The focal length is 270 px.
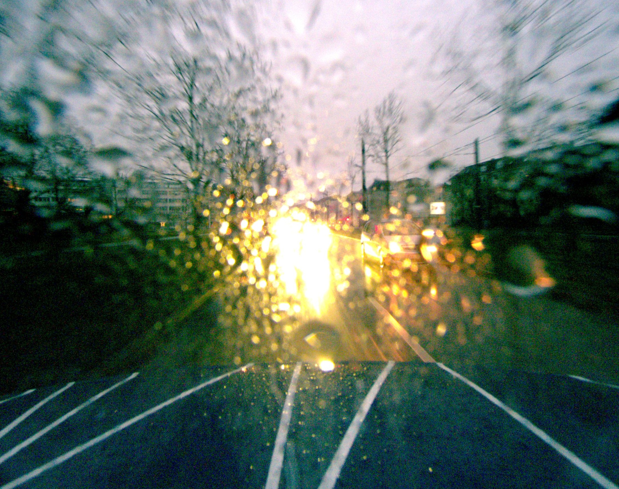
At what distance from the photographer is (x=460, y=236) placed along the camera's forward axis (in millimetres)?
24587

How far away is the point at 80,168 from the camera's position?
2804cm

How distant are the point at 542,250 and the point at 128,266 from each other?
687 inches

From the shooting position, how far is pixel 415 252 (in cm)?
916

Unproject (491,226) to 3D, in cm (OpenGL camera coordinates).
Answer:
(2742, 288, -4202)

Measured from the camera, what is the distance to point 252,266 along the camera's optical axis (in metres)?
10.8

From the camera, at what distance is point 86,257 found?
11626mm

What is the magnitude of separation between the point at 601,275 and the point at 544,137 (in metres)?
14.9

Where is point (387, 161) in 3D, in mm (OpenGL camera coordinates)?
(5041, 5362, -17469)

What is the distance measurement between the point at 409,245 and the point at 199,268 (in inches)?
276

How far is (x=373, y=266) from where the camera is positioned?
379 inches

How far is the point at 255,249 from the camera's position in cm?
1565

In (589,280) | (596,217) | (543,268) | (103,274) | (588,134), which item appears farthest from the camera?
(596,217)

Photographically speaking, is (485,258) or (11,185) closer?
(485,258)

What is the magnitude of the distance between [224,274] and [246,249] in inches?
310

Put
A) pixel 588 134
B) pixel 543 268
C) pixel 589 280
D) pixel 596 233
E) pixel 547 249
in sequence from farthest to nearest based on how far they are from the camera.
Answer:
pixel 588 134, pixel 596 233, pixel 547 249, pixel 543 268, pixel 589 280

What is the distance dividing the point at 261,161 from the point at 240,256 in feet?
44.7

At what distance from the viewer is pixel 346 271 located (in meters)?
9.19

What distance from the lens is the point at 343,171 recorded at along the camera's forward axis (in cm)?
2712

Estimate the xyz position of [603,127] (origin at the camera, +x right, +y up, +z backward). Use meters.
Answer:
(25.29, 10.10, -23.69)

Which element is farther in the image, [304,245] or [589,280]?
[304,245]

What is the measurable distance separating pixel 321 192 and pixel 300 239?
30.5 metres
